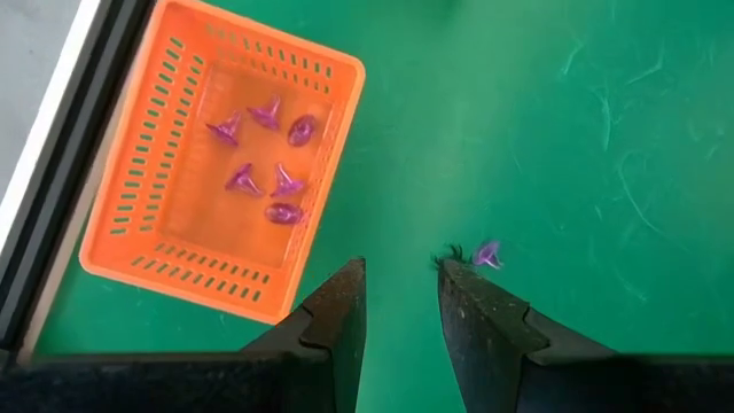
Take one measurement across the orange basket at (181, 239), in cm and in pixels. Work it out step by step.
True size: about 15.0 cm
Edges: (178, 297), (264, 25)
Size in the image = sqrt((264 - 178)^2 + (297 - 25)^2) = 285 px
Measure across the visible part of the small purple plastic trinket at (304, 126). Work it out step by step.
True size: about 2.3 cm
Edges: (293, 144), (311, 115)
Size in the image = sqrt((311 - 293)^2 + (144 - 115)^2) = 34 px
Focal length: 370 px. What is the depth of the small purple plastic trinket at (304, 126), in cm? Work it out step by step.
Depth = focal length * true size / size in the image = 370 * 2.3 / 34 = 25.0 cm
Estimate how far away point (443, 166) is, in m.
0.266
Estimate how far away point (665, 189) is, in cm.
28.4
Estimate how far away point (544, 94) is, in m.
0.270
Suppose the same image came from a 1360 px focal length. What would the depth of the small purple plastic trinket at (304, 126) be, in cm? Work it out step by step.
Depth = focal length * true size / size in the image = 1360 * 2.3 / 34 = 92.0 cm
